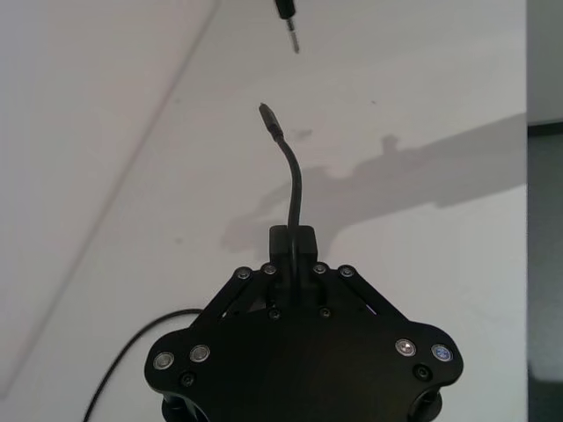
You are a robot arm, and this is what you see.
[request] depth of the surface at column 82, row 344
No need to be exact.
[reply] Approx. 35 centimeters.
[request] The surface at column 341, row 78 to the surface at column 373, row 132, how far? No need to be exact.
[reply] Approx. 10 centimeters.
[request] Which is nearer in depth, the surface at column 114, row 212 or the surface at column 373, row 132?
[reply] The surface at column 373, row 132.
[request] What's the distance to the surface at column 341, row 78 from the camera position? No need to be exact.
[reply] Approx. 40 centimeters.
